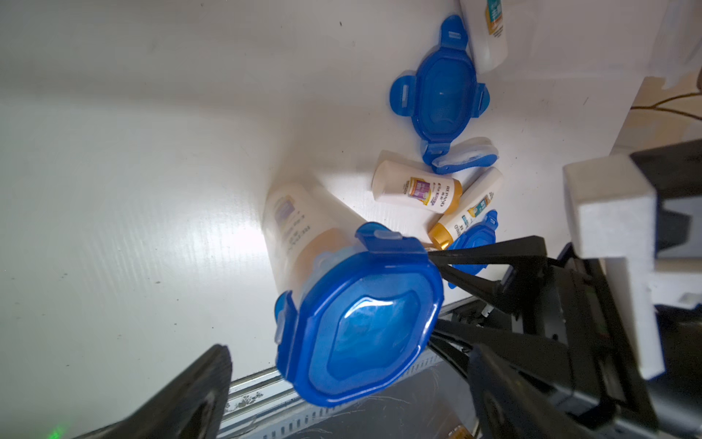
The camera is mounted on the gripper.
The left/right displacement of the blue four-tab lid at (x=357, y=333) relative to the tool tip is 3 millimetres right.
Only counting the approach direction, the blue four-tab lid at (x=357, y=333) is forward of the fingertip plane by 15 millimetres.
